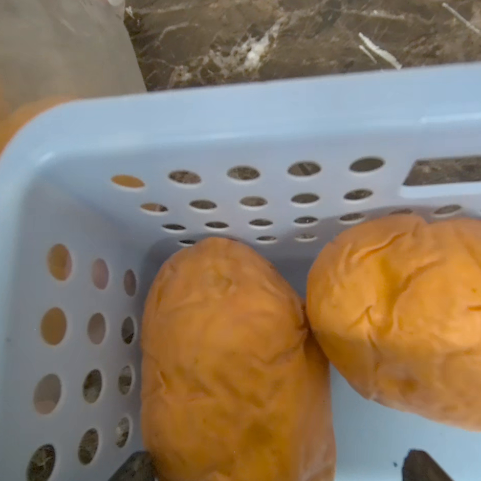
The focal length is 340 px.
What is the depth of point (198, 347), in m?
0.09
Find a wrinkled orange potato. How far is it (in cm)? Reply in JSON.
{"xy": [239, 440], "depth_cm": 8.6}
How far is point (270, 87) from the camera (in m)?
0.07
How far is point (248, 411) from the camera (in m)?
0.09
